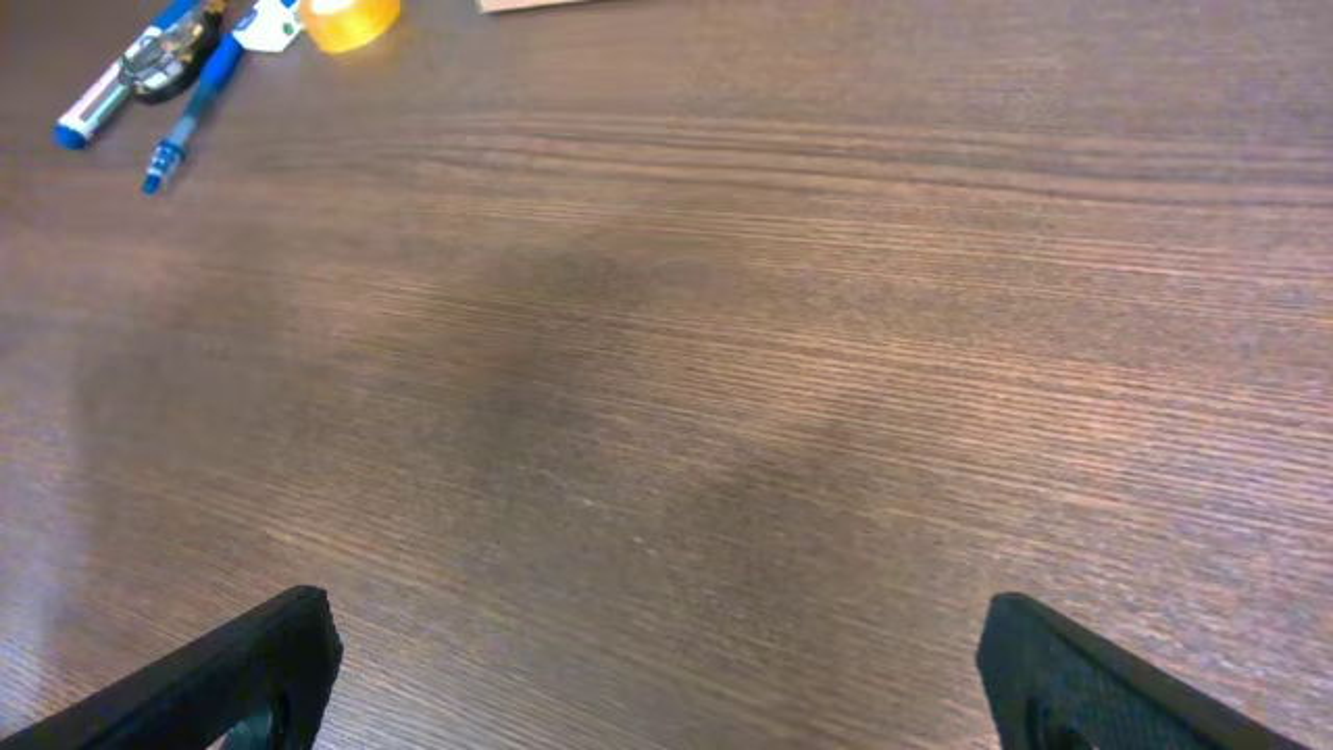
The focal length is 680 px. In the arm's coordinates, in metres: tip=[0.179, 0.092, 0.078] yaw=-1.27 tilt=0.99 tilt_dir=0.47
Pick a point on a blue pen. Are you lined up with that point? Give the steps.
Blue pen: pixel (169, 155)
Spot straight below the gripper: (751, 690)
Gap right in the picture ≈ -0.303 m
Gap up in the picture ≈ 0.274 m
Picture right, in the arm's axes = (cos(yaw), sin(yaw)) = (cos(-1.27), sin(-1.27)) = (0.296, -0.955)
Picture up, in the arm's axes = (-sin(yaw), cos(yaw)) = (0.955, 0.296)
Move = gap right · picture right + gap up · picture up = -0.303 · (0.296, -0.955) + 0.274 · (0.955, 0.296) = (0.172, 0.370) m
Goal = tip + move = (0.179, 0.092) + (0.172, 0.370) = (0.351, 0.462) m
Distance to move = √(0.172² + 0.370²) = 0.408 m
Lined up (within 0.02 m)? 0.408 ≥ 0.02, so no
